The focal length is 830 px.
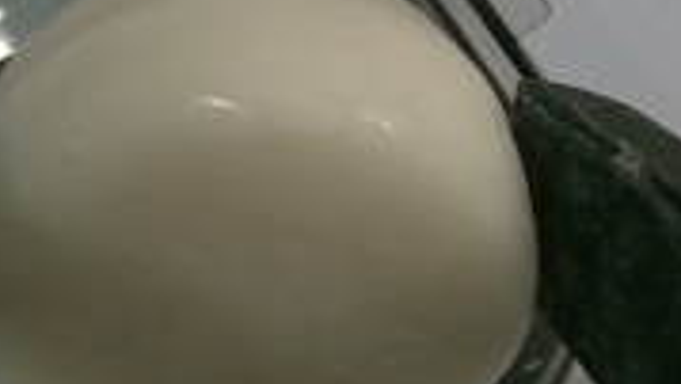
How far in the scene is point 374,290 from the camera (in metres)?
0.08

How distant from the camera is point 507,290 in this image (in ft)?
0.29

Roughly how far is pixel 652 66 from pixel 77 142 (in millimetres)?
146

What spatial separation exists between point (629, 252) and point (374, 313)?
0.02 meters

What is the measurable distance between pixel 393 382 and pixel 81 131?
0.132 ft

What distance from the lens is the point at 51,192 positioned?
0.251 ft

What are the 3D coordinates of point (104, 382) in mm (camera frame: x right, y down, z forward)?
(-24, 19, 84)

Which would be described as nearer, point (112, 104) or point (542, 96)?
point (112, 104)

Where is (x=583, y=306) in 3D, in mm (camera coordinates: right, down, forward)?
(24, 11, 92)

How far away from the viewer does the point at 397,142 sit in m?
0.08

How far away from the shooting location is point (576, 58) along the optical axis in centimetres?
18.7

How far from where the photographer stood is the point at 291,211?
0.08 m

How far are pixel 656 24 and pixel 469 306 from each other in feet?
0.41

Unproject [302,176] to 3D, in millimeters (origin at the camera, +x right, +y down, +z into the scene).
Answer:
(-4, -1, 78)

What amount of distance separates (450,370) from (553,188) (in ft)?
0.07

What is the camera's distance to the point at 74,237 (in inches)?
3.06

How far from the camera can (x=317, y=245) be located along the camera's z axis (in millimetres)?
81

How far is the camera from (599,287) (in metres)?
0.09
